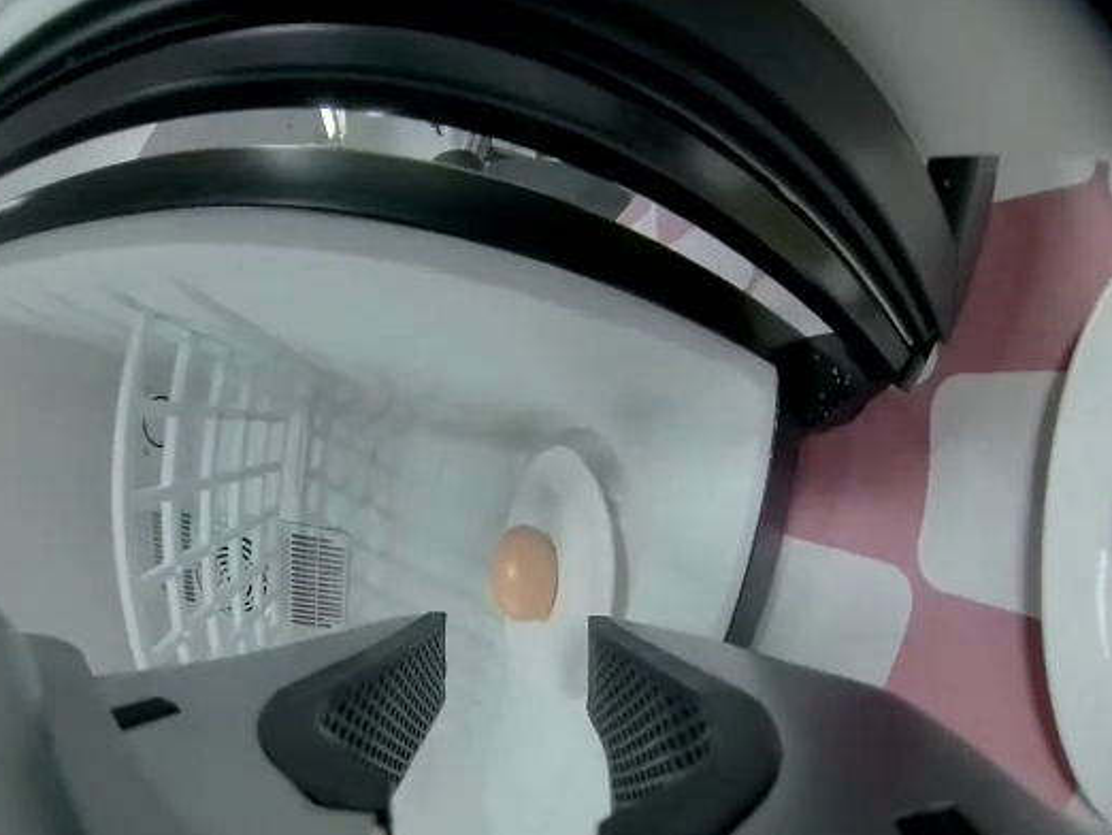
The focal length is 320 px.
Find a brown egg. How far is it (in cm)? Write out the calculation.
Pixel: (522, 571)
Endpoints: (524, 527), (524, 623)
Apparent size = 623 - 527 = 96 px
Physical size ≈ 5.9 cm
Depth = focal length × physical size / apparent size = 320 × 5.9 / 96 = 19.7 cm
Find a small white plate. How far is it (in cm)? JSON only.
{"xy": [578, 488], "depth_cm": 17.1}
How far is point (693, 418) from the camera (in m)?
0.114
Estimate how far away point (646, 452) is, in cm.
13.9
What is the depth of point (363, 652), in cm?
7.4
